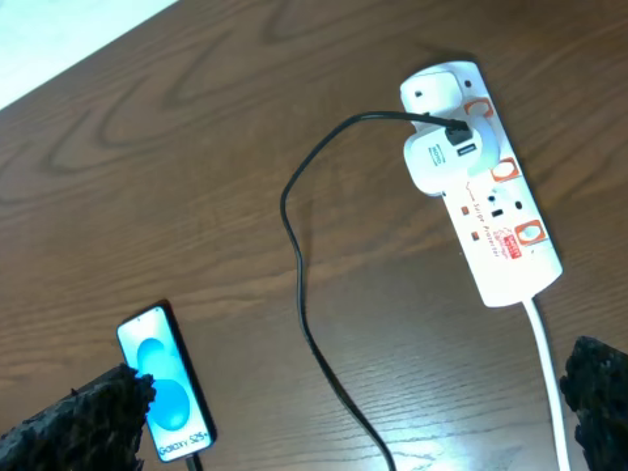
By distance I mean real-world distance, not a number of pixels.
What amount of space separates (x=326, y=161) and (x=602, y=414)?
1.187 ft

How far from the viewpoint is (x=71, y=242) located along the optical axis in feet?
1.756

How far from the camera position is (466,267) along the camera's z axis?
0.364 metres

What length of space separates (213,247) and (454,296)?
0.251 meters

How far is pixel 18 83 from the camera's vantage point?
552 millimetres

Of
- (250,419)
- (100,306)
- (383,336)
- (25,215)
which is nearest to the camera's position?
(383,336)

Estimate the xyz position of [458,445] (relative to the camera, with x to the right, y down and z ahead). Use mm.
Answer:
(126, 183, 361)

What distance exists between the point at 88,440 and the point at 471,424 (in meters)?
0.352

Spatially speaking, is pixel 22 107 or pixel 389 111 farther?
pixel 22 107

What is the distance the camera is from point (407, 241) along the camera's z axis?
15.10 inches

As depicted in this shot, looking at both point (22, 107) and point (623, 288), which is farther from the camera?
point (22, 107)

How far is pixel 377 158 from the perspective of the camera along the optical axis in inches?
15.63

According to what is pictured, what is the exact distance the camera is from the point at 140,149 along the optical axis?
501 millimetres

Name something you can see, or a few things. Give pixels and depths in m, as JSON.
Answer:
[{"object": "socket", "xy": [492, 209], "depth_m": 0.334}, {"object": "phone", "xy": [165, 382], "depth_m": 0.466}]

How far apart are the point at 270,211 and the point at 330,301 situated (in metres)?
0.110

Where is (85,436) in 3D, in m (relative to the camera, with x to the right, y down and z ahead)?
(-0.042, 0.037, 0.080)

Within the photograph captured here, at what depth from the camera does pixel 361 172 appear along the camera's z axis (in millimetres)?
402

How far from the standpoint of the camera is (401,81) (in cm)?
39.2
